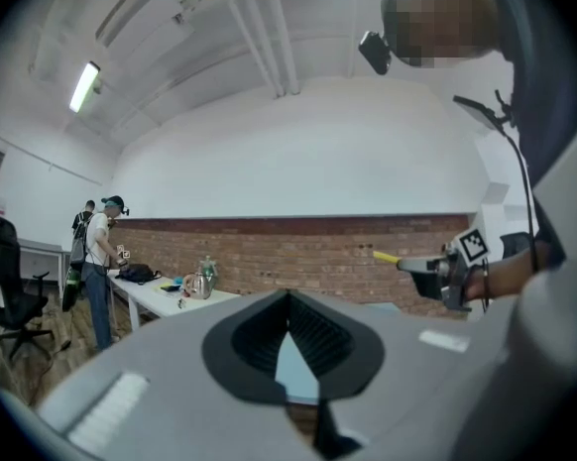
camera-to-point at (419,234) distance (cm) = 98
nearer item, the point at (186,131) vs the point at (188,296) = point at (188,296)
the point at (297,248) distance from lens (cm) = 115
depth at the point at (398,276) (cm) = 98
the point at (189,229) camera range (cm) = 138
